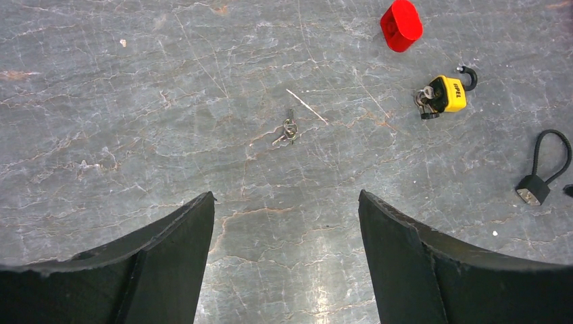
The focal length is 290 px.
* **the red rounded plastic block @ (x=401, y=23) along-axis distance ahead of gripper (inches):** 12
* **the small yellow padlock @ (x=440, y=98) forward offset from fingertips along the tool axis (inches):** 9
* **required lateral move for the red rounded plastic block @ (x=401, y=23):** right
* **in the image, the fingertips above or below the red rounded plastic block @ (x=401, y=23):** below
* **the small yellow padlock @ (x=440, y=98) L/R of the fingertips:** right
